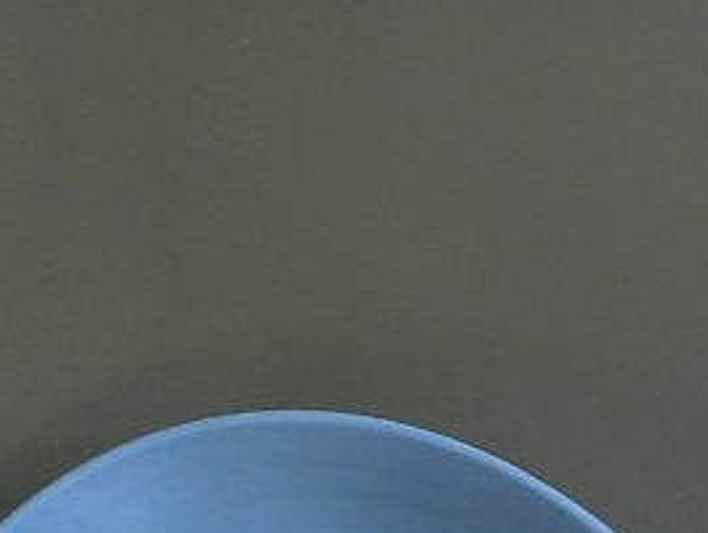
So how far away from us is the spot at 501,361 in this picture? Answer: I'd estimate 0.291 m.
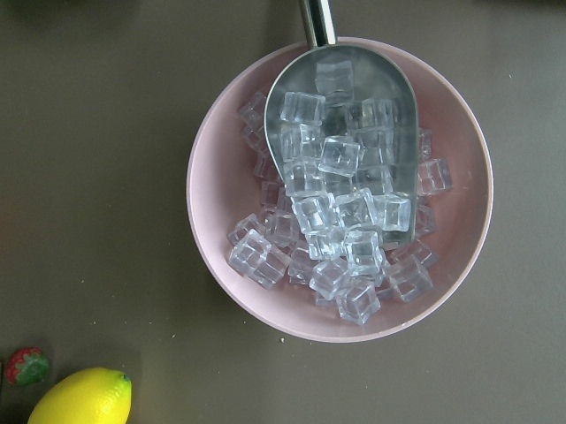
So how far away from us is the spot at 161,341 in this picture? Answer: I'd estimate 0.369 m.
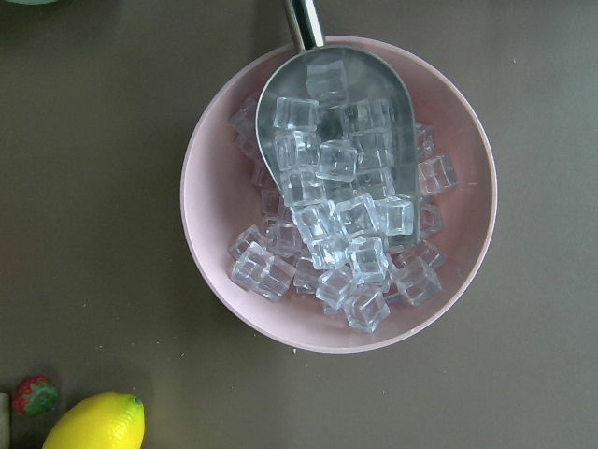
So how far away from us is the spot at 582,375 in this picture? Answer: I'd estimate 0.362 m.
